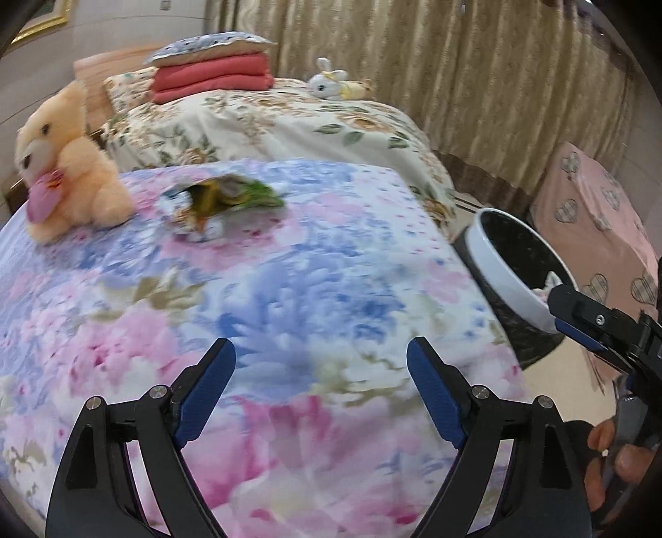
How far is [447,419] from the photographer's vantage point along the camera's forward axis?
0.225 ft

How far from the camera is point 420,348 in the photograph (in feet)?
0.338

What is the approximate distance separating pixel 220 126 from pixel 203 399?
2.824 ft

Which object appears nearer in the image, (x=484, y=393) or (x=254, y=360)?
(x=484, y=393)

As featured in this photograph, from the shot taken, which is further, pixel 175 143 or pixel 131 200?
pixel 175 143

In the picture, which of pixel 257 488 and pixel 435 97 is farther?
pixel 435 97

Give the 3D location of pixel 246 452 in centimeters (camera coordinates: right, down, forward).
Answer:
(-4.1, 10.2, 11.5)

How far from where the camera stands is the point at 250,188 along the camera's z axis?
0.807ft

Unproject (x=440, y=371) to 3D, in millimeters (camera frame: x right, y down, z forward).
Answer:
(46, 38, 84)

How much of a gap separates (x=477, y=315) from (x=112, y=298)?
0.333 metres

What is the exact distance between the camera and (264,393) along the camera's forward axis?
14.2 centimetres

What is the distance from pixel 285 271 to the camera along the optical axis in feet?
0.719

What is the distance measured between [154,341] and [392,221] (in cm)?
27.9

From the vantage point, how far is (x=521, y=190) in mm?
1429

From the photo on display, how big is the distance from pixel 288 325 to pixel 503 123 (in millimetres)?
1980

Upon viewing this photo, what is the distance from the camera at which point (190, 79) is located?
778 millimetres

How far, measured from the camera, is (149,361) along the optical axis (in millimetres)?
142

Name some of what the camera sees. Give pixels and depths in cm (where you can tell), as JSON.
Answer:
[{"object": "peach teddy bear", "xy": [70, 166]}, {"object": "white rabbit toy", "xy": [327, 81], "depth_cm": 84.3}, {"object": "floral bedspread", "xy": [290, 290], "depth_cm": 20.5}]
